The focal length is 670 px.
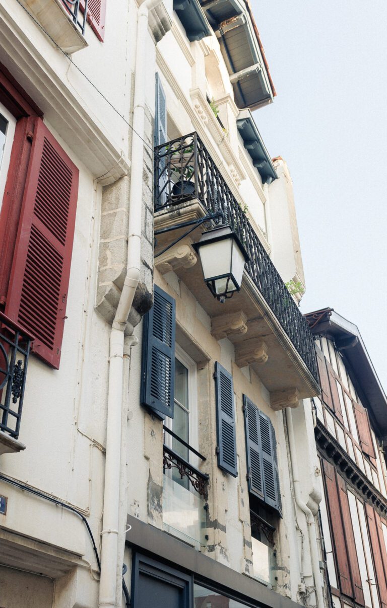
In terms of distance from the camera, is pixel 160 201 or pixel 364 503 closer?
pixel 160 201

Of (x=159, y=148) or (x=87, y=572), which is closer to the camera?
(x=87, y=572)

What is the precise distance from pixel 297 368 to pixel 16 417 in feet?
20.7

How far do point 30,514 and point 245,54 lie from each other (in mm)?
12809

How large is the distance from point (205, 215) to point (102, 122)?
167cm

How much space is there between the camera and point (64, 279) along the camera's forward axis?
4.65 metres

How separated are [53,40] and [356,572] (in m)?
11.0

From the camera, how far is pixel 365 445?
56.9 feet

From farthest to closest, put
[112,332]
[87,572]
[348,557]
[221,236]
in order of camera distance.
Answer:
[348,557] → [221,236] → [112,332] → [87,572]

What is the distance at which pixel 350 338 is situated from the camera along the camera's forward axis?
56.4ft

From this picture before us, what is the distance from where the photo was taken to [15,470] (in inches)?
143

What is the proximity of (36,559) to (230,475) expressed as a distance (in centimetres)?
394

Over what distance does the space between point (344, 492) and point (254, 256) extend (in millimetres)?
6594

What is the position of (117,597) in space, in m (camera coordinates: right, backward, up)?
(-0.47, -4.12, -1.81)

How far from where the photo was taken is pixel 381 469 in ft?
63.8

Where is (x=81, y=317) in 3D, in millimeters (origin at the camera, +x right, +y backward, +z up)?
(-802, -4766, -99)

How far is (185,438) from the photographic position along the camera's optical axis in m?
7.10

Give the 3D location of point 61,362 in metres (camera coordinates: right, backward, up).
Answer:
(-0.87, -4.38, -0.39)

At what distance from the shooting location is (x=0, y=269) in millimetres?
4051

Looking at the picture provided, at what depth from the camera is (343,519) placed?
1254 cm

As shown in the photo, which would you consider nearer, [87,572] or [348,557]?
[87,572]

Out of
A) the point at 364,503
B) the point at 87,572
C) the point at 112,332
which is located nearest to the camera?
the point at 87,572

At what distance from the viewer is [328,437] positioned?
12555mm
